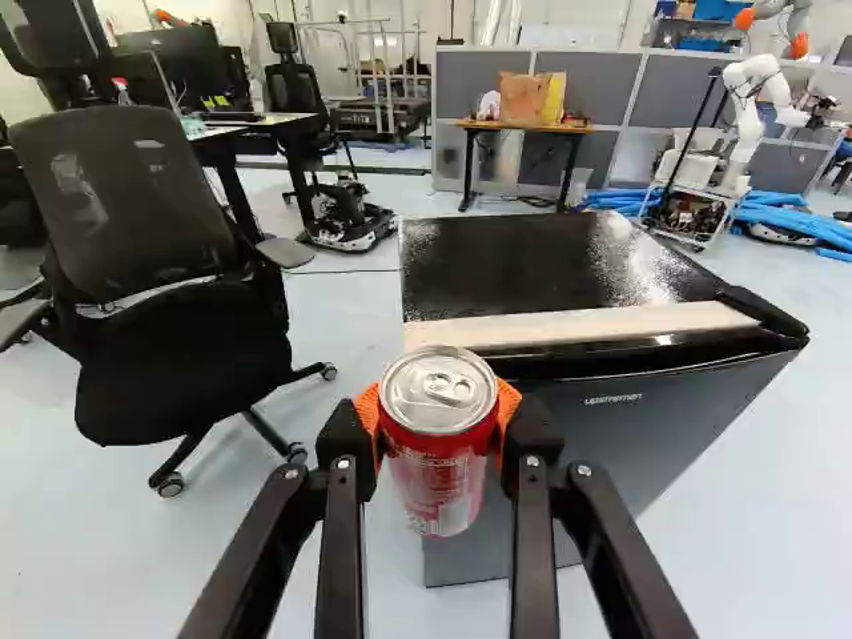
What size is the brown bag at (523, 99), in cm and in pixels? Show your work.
Physical size ≈ 32.6 cm
Endpoints: (501, 98), (546, 100)
Size in pixels = √((546 - 501)² + (100 - 98)²) = 45 px
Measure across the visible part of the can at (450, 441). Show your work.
Physical size ≈ 4.5 cm
Endpoints: (386, 441), (487, 441)
Size in pixels = 487 - 386 = 101 px
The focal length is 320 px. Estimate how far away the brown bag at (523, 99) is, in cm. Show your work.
Depth = focal length × physical size / size in pixels = 320 × 32.6 / 45 = 231.8 cm
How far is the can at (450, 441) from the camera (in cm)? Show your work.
Depth = focal length × physical size / size in pixels = 320 × 4.5 / 101 = 14.3 cm
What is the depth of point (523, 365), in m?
0.338
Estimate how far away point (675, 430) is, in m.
0.426
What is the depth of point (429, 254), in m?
0.515
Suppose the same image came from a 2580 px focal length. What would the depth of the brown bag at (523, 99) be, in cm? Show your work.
Depth = focal length × physical size / size in pixels = 2580 × 32.6 / 45 = 1869.1 cm
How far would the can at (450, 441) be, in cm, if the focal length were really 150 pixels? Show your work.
Depth = focal length × physical size / size in pixels = 150 × 4.5 / 101 = 6.7 cm
